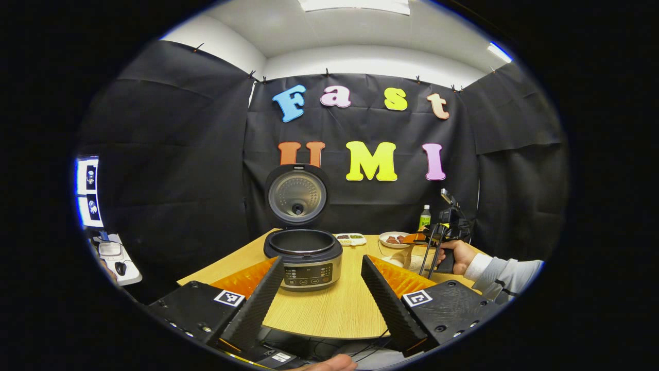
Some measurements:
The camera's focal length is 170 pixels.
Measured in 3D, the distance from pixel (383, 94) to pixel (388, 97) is 0.048 m.
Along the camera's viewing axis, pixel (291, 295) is 0.338 m out.
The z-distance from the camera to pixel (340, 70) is 1.053 m.
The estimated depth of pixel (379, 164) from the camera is 1.039 m.
